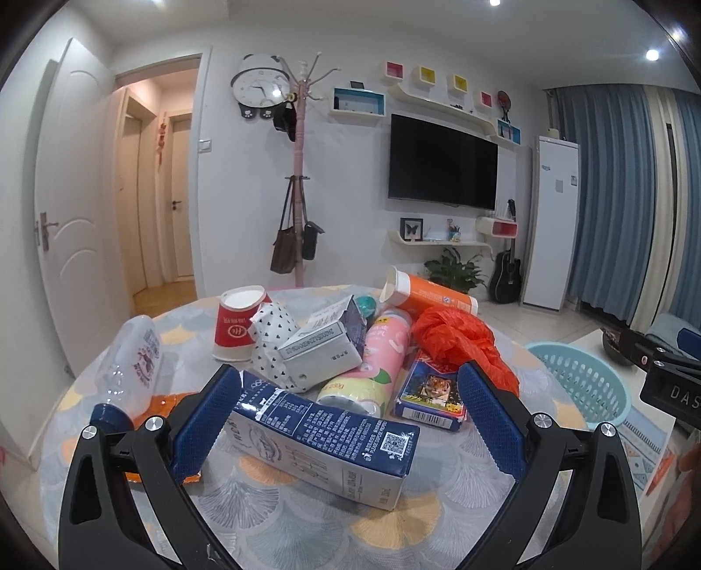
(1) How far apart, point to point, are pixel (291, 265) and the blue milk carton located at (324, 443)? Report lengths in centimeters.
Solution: In the real scene, pixel (291, 265) and the blue milk carton located at (324, 443) are separated by 144.7 centimeters, point to point.
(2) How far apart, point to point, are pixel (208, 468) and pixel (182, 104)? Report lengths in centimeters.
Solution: In the real scene, pixel (208, 468) and pixel (182, 104) are separated by 354.1 centimeters, point to point.
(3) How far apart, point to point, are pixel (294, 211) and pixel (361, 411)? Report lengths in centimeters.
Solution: In the real scene, pixel (294, 211) and pixel (361, 411) are separated by 143.0 centimeters, point to point.
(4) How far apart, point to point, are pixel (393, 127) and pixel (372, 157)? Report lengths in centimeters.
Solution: In the real scene, pixel (393, 127) and pixel (372, 157) are separated by 27.1 centimeters, point to point.
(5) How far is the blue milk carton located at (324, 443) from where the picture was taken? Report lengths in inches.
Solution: The camera is separated from the blue milk carton located at (324, 443) by 5.2 inches.
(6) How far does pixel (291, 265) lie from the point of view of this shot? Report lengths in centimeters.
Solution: From where the picture was taken, pixel (291, 265) is about 152.4 centimeters away.
